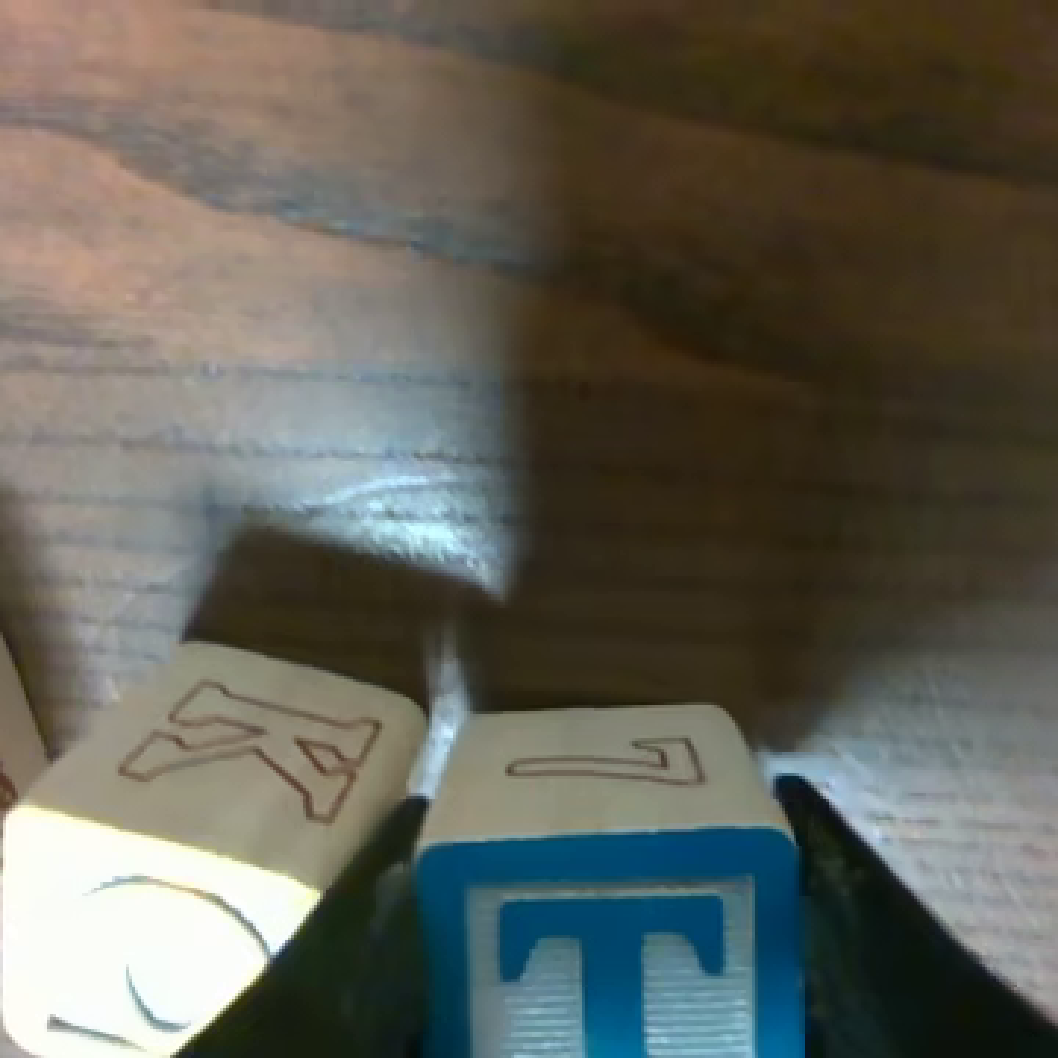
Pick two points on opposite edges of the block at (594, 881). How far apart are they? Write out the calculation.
Physical span ≈ 3.0 cm
Opposite edges: (418, 881), (797, 881)
Apparent span = 797 - 418 = 379 px
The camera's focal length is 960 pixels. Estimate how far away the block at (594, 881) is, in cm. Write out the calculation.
Distance from the camera = focal length * physical span / apparent span = 960 * 3.0 / 379 = 7.6 cm
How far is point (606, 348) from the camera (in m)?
0.091
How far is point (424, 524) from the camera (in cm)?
9.9
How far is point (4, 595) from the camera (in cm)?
10.7
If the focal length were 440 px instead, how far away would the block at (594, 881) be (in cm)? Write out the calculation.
Distance from the camera = focal length * physical span / apparent span = 440 * 3.0 / 379 = 3.5 cm
